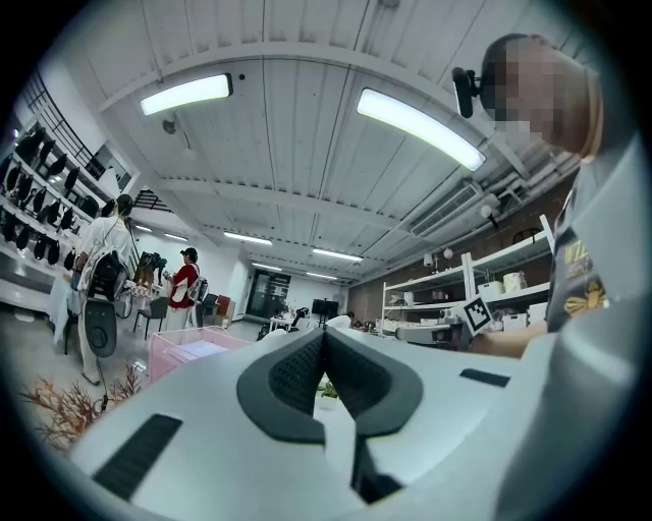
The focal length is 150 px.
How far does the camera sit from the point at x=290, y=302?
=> 490 centimetres
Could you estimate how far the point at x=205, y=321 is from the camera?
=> 376 centimetres
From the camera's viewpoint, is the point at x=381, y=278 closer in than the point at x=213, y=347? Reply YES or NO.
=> NO
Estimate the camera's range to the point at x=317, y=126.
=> 131 centimetres
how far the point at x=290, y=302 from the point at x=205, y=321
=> 278 centimetres
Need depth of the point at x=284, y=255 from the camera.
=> 494 centimetres
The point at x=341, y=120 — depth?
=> 121 centimetres
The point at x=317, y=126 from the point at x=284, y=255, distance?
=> 407 centimetres
